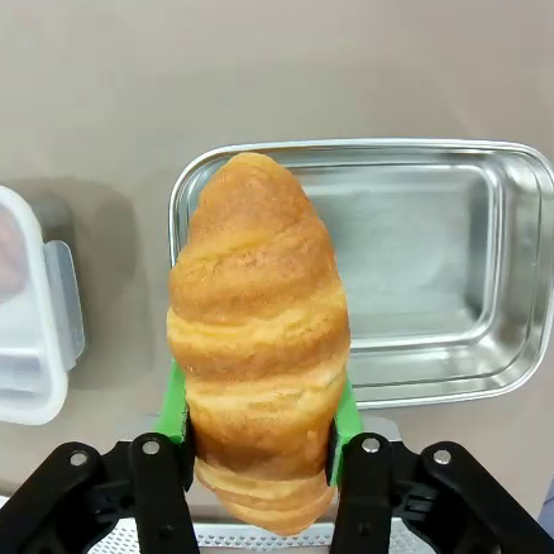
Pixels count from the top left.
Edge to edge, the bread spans 0.047 m.
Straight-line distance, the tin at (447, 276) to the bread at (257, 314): 0.179 m.
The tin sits 0.250 m from the camera.
